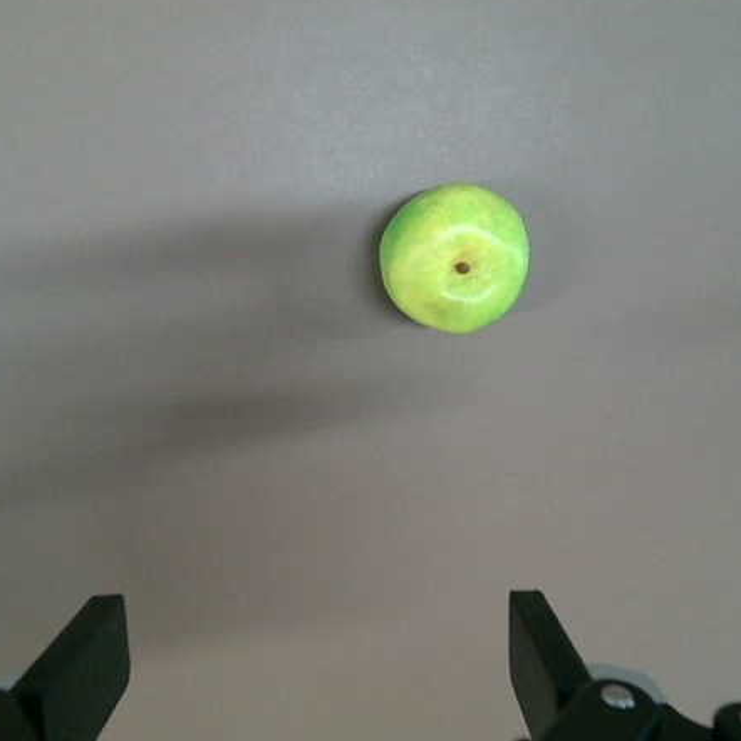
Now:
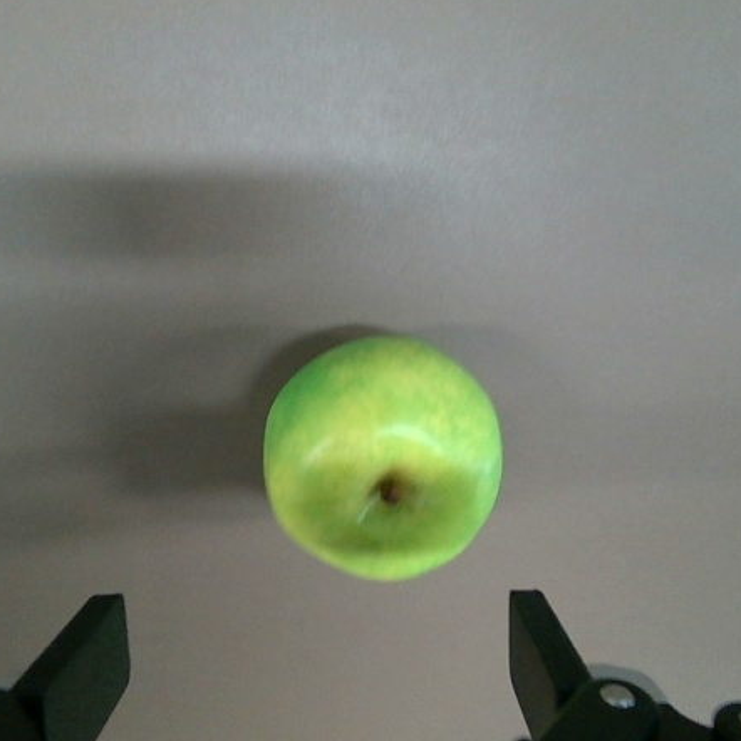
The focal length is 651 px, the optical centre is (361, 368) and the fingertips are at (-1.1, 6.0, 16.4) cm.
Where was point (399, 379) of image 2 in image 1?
[458, 197]
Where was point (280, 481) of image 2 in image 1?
[396, 271]
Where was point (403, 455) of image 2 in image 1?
[467, 240]
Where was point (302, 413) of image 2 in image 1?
[404, 227]
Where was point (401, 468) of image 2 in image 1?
[467, 249]
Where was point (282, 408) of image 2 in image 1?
[390, 231]
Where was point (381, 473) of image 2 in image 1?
[456, 254]
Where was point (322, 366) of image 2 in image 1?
[410, 204]
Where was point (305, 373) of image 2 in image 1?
[399, 212]
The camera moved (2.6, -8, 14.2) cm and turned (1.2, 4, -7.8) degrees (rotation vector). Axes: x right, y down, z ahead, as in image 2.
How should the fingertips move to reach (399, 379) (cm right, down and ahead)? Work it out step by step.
Same point in image 1: (458, 197)
Lens distortion: small
Corrected for the turn = (458, 197) rotated by (-1.2, -4, 7.8) degrees = (433, 224)
Parallax in y = 224 - 379 = -155 px
Pixels from centre = 224 - 368 = -144 px
Depth = (focal length * move down - pixels from centre * move ahead) / parallax = (651 * (-8) - (-144) * 14.2) / (-155) = (-5208 - (-2044.8)) / (-155) = -3163.2 / (-155) = 20.4 cm
Right of the camera = (x - centre x) * depth / focal length = (399 - 361) * 20.4 / 651 = 1.2 cm
Down from the camera = (y - centre y) * depth / focal length = (379 - 368) * 20.4 / 651 = 0.3 cm
From the fingertips = (right, down, depth) - fingertips = (1.2, 0.3, 20.4) - (-1.1, 6.0, 16.4) = (2.3, -5.7, 4.0) cm
Between the fingers? no
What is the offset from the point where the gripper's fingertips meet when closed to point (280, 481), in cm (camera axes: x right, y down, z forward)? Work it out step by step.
Same point in image 1: (396, 271)
Lens distortion: small
Corrected for the turn = (396, 271) rotated by (-1.2, -4, 7.8) degrees = (362, 288)
Parallax in y = 288 - 481 = -193 px
Pixels from centre = 288 - 368 = -80 px
Depth = (focal length * move down - pixels from centre * move ahead) / parallax = (651 * (-8) - (-80) * 14.2) / (-193) = (-5208 - (-1136)) / (-193) = -4072 / (-193) = 21.1 cm
Right of the camera = (x - centre x) * depth / focal length = (280 - 361) * 21.1 / 651 = -2.6 cm
Down from the camera = (y - centre y) * depth / focal length = (481 - 368) * 21.1 / 651 = 3.7 cm
From the fingertips = (right, down, depth) - fingertips = (-2.6, 3.7, 21.1) - (-1.1, 6.0, 16.4) = (-1.5, -2.3, 4.7) cm
Between the fingers? no
